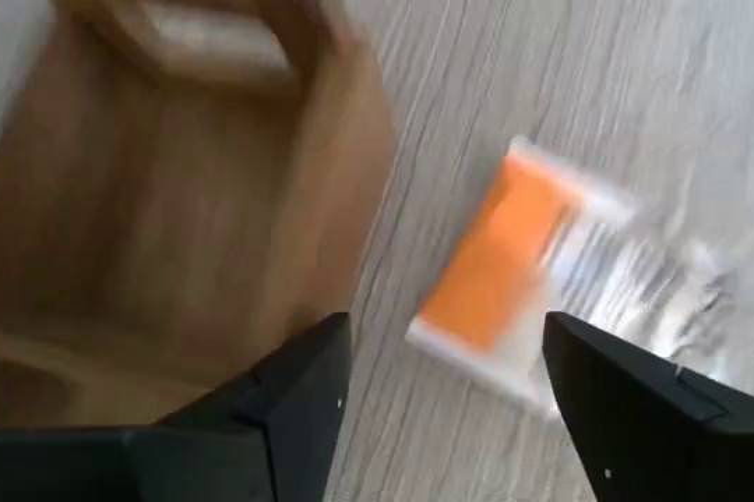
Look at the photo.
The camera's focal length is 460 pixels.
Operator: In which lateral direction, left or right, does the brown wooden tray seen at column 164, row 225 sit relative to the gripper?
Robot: I'd say left.
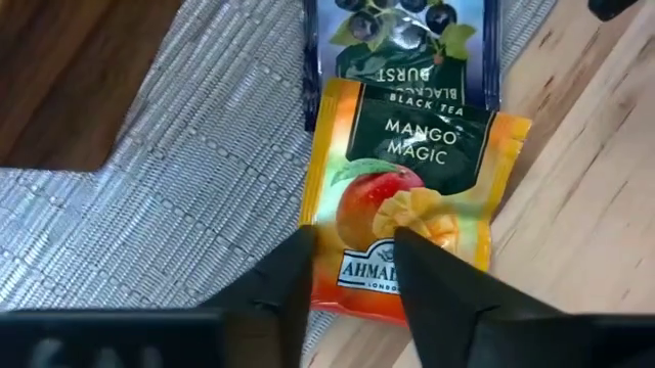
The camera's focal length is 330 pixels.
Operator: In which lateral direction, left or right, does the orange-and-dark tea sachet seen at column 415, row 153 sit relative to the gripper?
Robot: I'd say right.
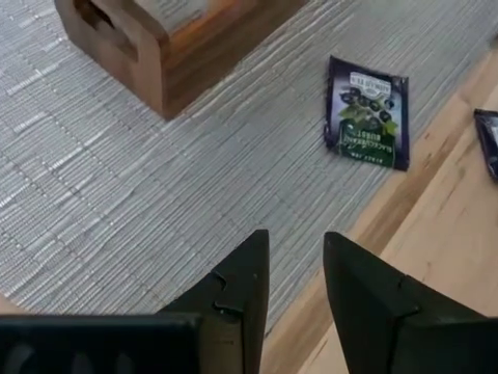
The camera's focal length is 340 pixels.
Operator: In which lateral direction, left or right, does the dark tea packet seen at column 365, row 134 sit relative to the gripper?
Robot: I'd say right.
